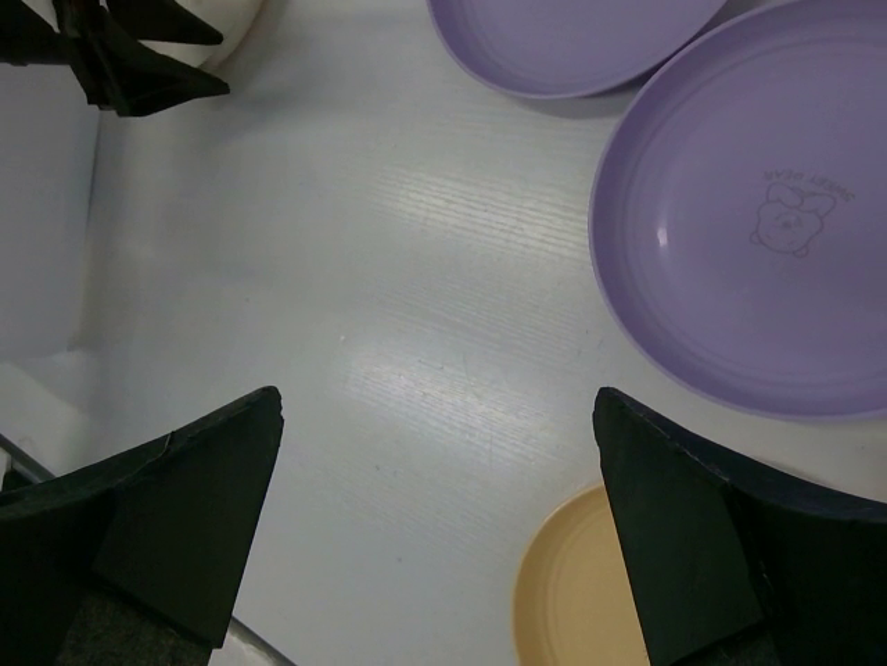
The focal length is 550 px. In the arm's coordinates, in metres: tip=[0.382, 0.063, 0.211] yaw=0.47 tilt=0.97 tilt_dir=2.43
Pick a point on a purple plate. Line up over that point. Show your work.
Purple plate: pixel (693, 305)
Spot straight below the gripper: (606, 360)
Offset right in the picture ~ 0.048 m
Offset up in the picture ~ 0.031 m
Picture right, in the arm's axes = (cos(yaw), sin(yaw)) = (cos(0.47), sin(0.47)) = (0.892, 0.453)
Picture up, in the arm's axes = (-sin(yaw), cos(yaw)) = (-0.453, 0.892)
Move = offset right * picture right + offset up * picture up = 0.048 * (0.892, 0.453) + 0.031 * (-0.453, 0.892) = (0.029, 0.049) m
Target = tip + move = (0.382, 0.063) + (0.029, 0.049) = (0.411, 0.112) m
Length of the move = sqrt(0.029**2 + 0.049**2) = 0.057 m
Already lined up (within 0.02 m)? 0.057 >= 0.02, so no
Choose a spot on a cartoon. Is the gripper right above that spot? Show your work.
Cartoon: pixel (787, 225)
Spot straight below the gripper: (606, 360)
Offset right in the picture ~ 0.092 m
Offset up in the picture ~ 0.070 m
Picture right, in the arm's axes = (cos(yaw), sin(yaw)) = (cos(0.47), sin(0.47)) = (0.892, 0.453)
Picture up, in the arm's axes = (-sin(yaw), cos(yaw)) = (-0.453, 0.892)
Move = offset right * picture right + offset up * picture up = 0.092 * (0.892, 0.453) + 0.070 * (-0.453, 0.892) = (0.050, 0.104) m
Target = tip + move = (0.382, 0.063) + (0.050, 0.104) = (0.432, 0.167) m
Length of the move = sqrt(0.050**2 + 0.104**2) = 0.115 m
Lined up (within 0.02 m)? 0.115 >= 0.02, so no
